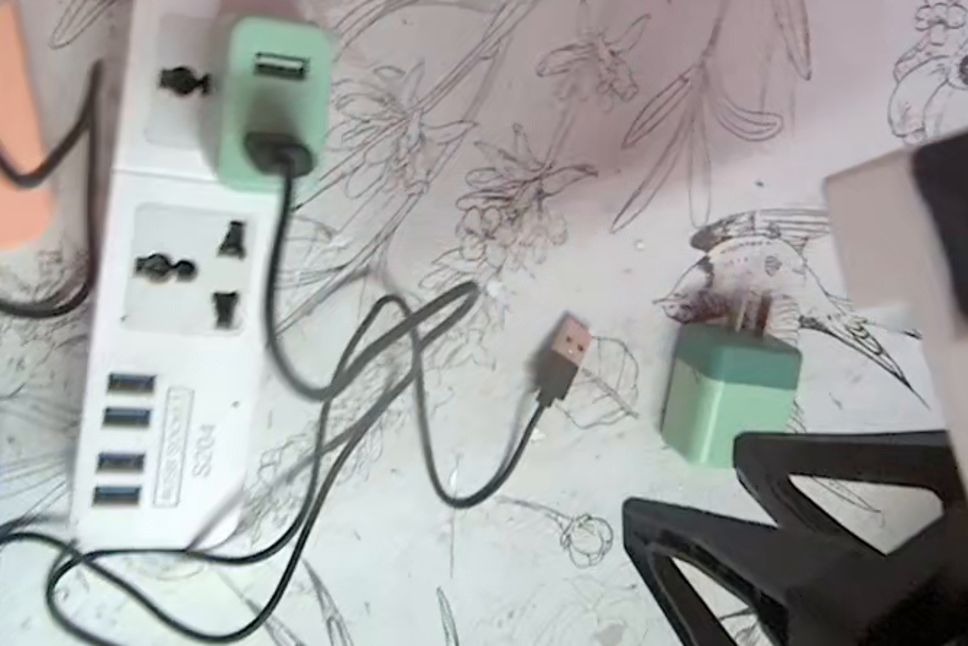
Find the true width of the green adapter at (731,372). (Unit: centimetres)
About 4.7 cm, judging by the image.

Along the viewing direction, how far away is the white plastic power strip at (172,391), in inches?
It's roughly 11.1 in from the lens.

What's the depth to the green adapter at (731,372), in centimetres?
It's about 35.6 cm away.

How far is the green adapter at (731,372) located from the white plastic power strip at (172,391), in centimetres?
roughly 19.7 cm

